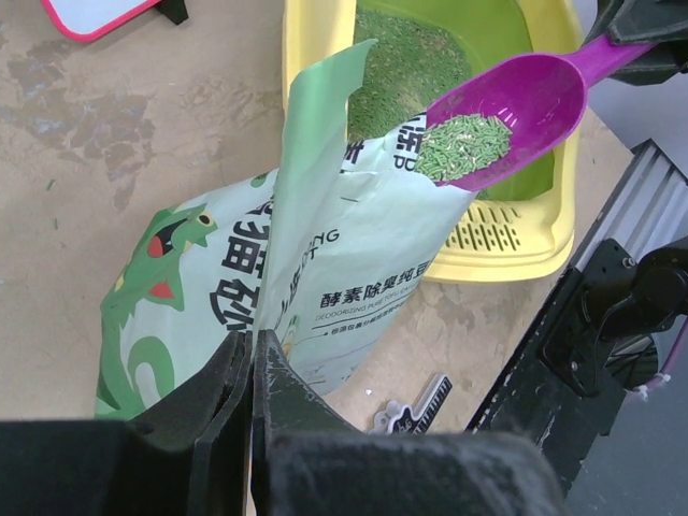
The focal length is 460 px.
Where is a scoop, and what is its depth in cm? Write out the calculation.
Position in the image: (529, 91)
Edge pixels: (516, 56), (562, 140)
Size in the image = √((562 - 516)² + (140 - 56)²) = 96 px
Actual size ≈ 5.7 cm
Distance = focal length · actual size / size in the image = 460 · 5.7 / 96 = 27.3 cm
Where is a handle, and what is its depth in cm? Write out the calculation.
Position in the image: (602, 56)
Edge pixels: (599, 36), (619, 68)
Size in the image = √((619 - 599)² + (68 - 36)²) = 38 px
Actual size ≈ 2.3 cm
Distance = focal length · actual size / size in the image = 460 · 2.3 / 38 = 27.8 cm
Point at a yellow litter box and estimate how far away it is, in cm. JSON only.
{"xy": [511, 239], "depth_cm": 39.1}
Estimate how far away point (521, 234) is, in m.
0.395
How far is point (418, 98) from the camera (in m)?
0.529
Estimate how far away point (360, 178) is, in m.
0.207
